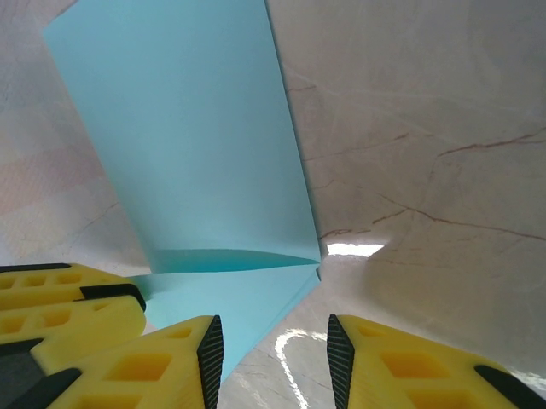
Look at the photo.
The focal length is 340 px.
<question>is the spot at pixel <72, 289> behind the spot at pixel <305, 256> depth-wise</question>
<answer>Yes.</answer>
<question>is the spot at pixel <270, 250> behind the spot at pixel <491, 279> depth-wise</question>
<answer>Yes.</answer>
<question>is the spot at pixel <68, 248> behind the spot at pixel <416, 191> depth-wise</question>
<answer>Yes.</answer>
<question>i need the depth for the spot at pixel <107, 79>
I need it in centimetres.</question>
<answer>12.3 centimetres.</answer>
